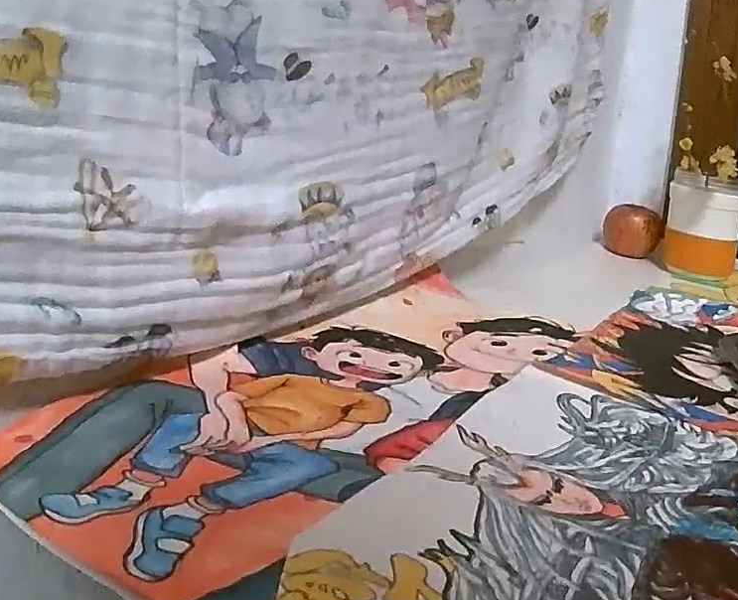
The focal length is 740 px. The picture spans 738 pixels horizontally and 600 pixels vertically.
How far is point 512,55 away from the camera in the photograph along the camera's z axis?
0.521 metres

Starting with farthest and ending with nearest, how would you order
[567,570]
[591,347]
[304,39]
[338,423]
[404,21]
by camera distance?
[591,347]
[404,21]
[304,39]
[338,423]
[567,570]

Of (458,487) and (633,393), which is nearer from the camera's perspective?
(458,487)

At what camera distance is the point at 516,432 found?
321 mm

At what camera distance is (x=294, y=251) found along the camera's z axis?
38.6 centimetres

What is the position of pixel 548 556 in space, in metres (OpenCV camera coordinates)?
(0.058, 0.084, 0.227)

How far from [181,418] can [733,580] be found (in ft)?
0.783

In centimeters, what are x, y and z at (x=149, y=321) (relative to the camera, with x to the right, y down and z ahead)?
(-10.1, 0.7, 33.0)

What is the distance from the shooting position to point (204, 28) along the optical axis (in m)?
0.315

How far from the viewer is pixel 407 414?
0.347 m

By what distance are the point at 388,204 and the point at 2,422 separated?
0.843 feet

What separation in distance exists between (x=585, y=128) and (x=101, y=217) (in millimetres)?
521

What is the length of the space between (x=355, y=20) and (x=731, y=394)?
1.002 ft

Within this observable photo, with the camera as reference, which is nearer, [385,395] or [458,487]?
[458,487]

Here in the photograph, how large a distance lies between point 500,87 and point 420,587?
1.334 feet

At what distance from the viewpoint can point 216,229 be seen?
0.343 metres

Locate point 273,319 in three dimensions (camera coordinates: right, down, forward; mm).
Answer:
(-52, 10, 401)

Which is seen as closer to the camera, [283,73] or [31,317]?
[31,317]

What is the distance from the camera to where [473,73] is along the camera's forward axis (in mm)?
487

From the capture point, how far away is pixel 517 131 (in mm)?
580

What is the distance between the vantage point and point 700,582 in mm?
202

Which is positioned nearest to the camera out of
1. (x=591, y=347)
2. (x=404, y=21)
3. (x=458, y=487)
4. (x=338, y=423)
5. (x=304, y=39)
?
(x=458, y=487)

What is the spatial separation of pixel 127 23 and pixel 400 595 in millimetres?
247
